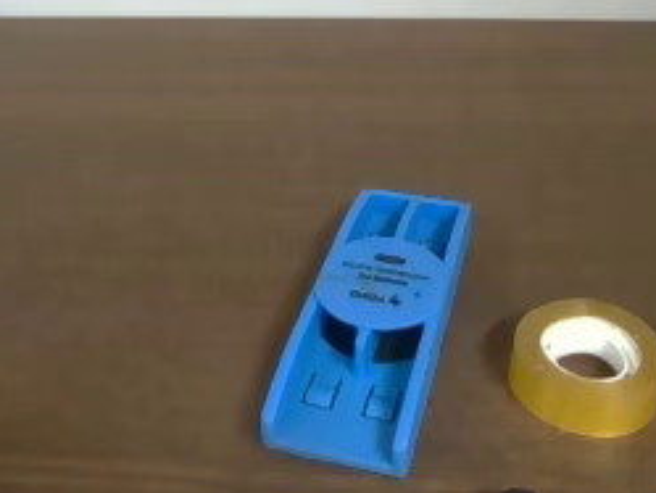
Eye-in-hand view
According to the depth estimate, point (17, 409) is 13 in from the camera.
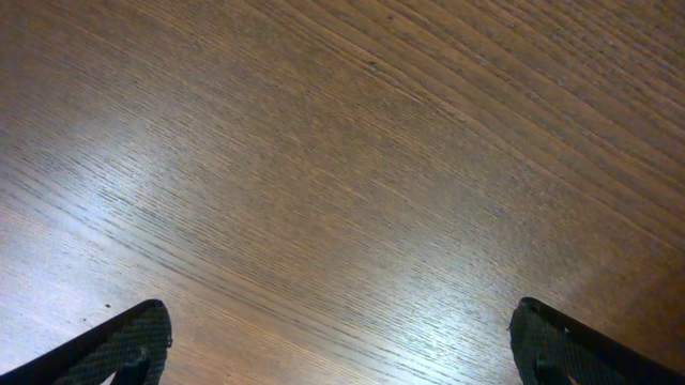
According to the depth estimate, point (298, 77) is 6 in from the camera.
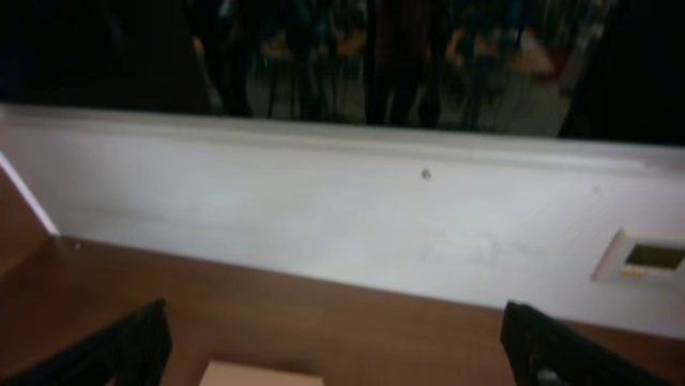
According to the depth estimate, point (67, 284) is 35 in from the camera.
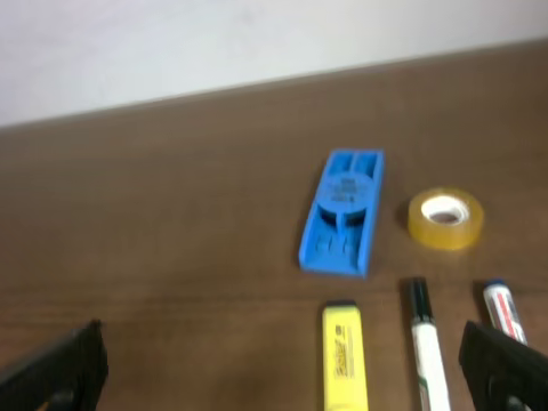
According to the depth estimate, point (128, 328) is 12 in from the camera.
